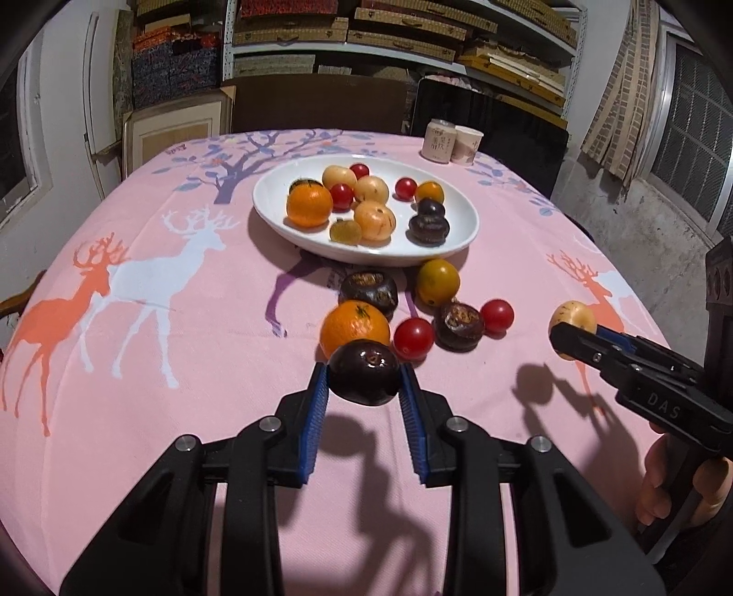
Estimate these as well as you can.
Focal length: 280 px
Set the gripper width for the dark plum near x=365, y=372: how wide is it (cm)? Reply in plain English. In reality, the dark plum near x=365, y=372 is 2.9 cm wide.
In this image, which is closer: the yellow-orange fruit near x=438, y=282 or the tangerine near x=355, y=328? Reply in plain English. Between the yellow-orange fruit near x=438, y=282 and the tangerine near x=355, y=328, the lens is nearest to the tangerine.
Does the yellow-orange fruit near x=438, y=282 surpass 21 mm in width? yes
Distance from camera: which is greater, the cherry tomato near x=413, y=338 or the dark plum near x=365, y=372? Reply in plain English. Of the pair the cherry tomato near x=413, y=338 and the dark plum near x=365, y=372, the one farther out is the cherry tomato.
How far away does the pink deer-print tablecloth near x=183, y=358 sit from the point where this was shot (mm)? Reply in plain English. The pink deer-print tablecloth near x=183, y=358 appears at a camera distance of 166 mm.
